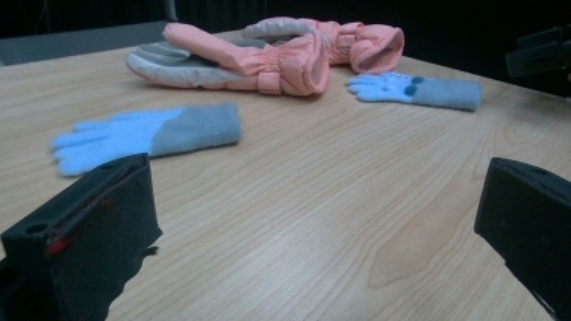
<question>Which side of the blue glove at (388, 87), left or right in the camera view, faces away from the pink glove at (203, 61)?</question>
<answer>Right.</answer>
<question>Starting above the blue glove at (388, 87), does the gripper need to move right in the image to reach the pink glove at (203, 61)?</question>
<answer>No.</answer>
